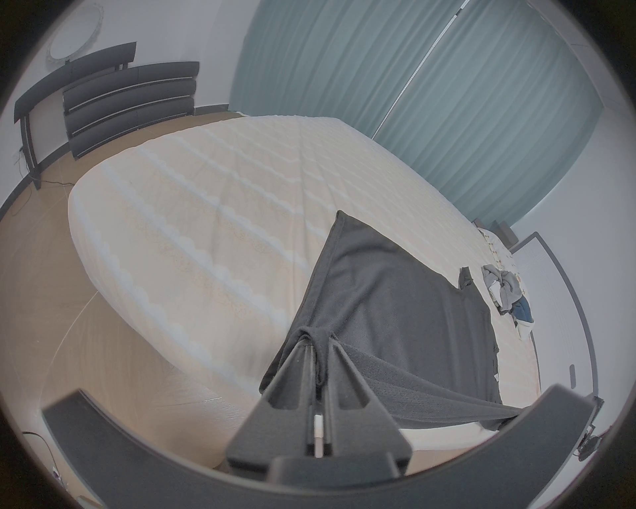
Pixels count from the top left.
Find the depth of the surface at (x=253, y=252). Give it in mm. Estimated at 205 mm.
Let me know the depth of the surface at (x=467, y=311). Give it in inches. Depth: 13.4 in.
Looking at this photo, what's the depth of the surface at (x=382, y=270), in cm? Roughly 27.7 cm.
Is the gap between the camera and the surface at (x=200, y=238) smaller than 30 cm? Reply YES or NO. YES
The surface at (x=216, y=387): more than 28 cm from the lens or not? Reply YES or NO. NO
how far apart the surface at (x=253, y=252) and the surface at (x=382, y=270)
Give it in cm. Close to 20.4 cm.
